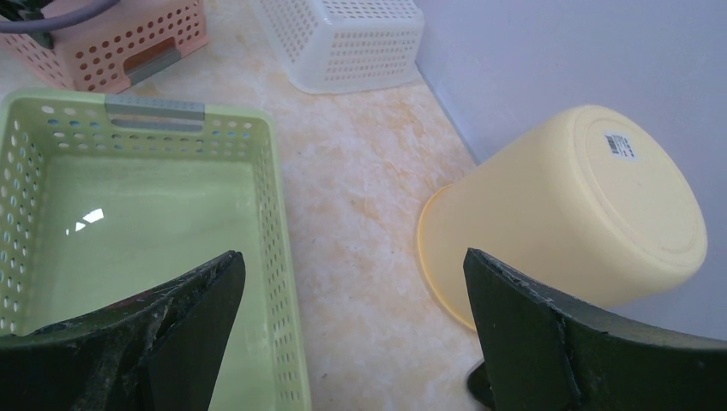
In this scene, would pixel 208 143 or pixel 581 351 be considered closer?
pixel 581 351

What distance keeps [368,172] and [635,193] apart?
0.325 meters

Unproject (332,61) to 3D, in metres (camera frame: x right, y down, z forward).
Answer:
(-0.047, -0.217, 0.547)

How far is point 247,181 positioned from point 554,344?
40.4 cm

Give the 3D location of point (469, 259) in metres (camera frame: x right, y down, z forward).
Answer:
(0.041, 0.020, 0.144)

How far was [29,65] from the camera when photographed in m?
0.406

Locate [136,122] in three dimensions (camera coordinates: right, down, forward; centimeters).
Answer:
(-21.1, -7.9, 34.2)

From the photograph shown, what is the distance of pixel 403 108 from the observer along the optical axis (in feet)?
2.102

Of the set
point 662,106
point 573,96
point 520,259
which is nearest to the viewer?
point 520,259

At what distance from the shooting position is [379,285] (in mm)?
477

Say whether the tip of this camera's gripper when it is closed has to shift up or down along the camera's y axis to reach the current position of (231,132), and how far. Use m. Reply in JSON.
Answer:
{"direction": "up", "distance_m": 0.098}

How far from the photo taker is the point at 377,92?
0.631 m

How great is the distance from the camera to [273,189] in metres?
0.356

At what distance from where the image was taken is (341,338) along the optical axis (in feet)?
1.409

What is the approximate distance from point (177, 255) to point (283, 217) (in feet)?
0.476

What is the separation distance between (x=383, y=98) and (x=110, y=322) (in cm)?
60.0

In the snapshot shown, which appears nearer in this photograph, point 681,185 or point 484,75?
point 681,185

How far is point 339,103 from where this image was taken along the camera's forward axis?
1.920ft

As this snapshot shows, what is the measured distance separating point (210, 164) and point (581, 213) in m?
0.381

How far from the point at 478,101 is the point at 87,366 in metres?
0.673

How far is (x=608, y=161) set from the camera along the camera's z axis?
0.352 m

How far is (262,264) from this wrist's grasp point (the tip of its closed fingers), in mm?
274

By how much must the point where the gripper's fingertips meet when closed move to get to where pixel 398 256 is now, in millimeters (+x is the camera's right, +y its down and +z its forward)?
(51, 46, 360)

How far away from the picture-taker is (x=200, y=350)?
10.7 cm

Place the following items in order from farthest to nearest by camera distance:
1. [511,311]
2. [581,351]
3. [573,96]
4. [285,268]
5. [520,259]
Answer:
[573,96], [520,259], [285,268], [511,311], [581,351]

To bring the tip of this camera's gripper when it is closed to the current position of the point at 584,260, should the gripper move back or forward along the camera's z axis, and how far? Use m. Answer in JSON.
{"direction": "forward", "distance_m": 0.177}
